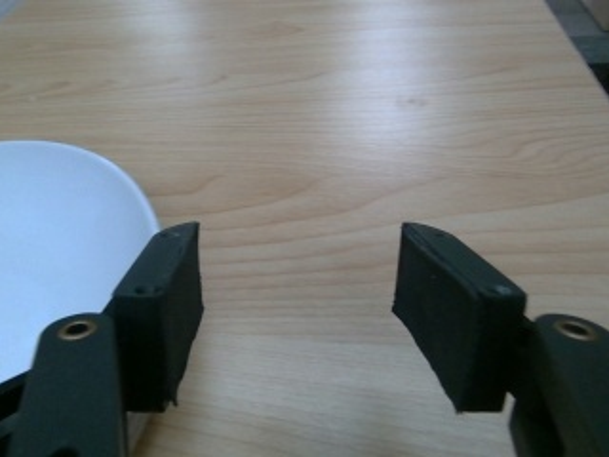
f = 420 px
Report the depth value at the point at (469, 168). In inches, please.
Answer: Roughly 8.0 in from the viewpoint.
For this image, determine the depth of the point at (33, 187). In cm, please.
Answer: That's 18.2 cm.
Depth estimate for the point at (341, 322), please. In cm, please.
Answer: I'd say 15.5 cm.
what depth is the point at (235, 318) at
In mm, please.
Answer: It's about 158 mm away.
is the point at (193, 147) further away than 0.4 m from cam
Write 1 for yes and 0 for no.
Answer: 0
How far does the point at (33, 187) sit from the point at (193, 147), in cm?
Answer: Estimated: 8.2 cm.
